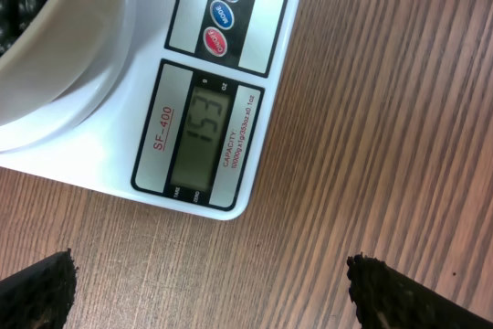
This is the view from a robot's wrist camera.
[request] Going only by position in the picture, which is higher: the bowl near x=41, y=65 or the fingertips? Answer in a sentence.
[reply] The bowl near x=41, y=65 is higher in the picture.
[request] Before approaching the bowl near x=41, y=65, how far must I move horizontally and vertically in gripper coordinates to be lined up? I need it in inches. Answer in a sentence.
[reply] The alignment correction needed for the bowl near x=41, y=65 in the gripper's own frame is 1.9 in to the left and 2.4 in up.
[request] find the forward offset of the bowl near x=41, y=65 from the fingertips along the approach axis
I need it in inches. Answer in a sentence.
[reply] The approach-axis offset between the TCP and the bowl near x=41, y=65 is 0.5 in.
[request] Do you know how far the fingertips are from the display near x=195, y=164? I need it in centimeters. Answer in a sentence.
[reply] The display near x=195, y=164 is located 6.9 cm from the end effector's fingertips.
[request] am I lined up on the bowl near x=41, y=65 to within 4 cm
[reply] no
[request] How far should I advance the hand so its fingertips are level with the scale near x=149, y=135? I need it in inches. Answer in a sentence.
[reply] The gripper's remaining advance to be level with the scale near x=149, y=135 is 2.8 in.
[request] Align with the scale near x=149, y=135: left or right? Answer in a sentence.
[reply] The scale near x=149, y=135 lies to the gripper's left.
